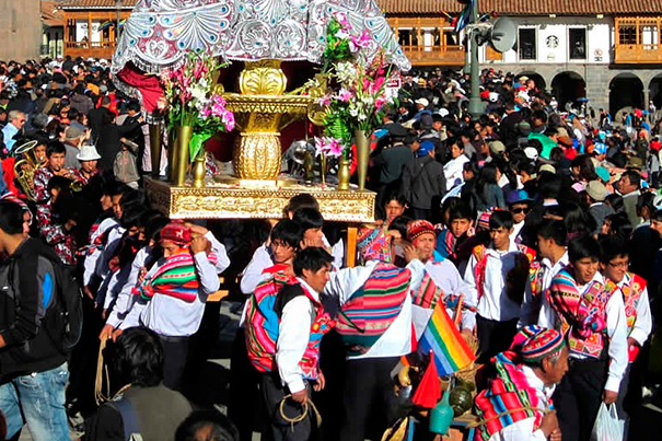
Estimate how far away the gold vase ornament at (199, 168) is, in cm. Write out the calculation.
Endpoints: (201, 150), (199, 187)
Physical size: about 28.1 cm
Size in the image = sqrt((201 - 199)^2 + (187 - 150)^2) = 37 px
Focal length: about 1290 px
Depth = focal length * physical size / size in the image = 1290 * 28.1 / 37 = 979.7 cm
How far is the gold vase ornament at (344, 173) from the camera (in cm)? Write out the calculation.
Endpoints: (343, 156), (343, 190)
Physical size: about 25.9 cm
Size in the image = 190 - 156 = 34 px
Depth = focal length * physical size / size in the image = 1290 * 25.9 / 34 = 982.7 cm
